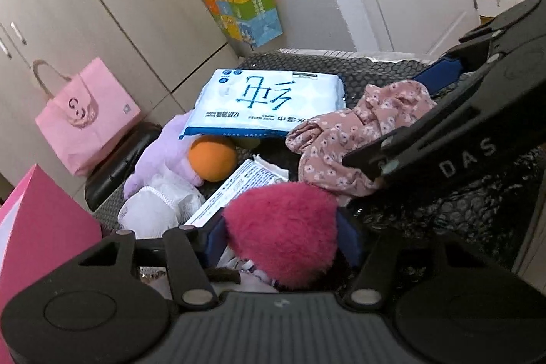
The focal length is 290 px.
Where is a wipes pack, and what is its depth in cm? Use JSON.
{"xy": [238, 102], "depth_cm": 21.9}
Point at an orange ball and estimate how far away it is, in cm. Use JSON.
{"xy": [213, 158], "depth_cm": 22.9}
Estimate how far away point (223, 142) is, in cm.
23.5
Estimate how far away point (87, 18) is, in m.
0.78
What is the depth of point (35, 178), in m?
0.21
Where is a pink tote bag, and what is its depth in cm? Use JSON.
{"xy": [82, 121], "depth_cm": 75.7}
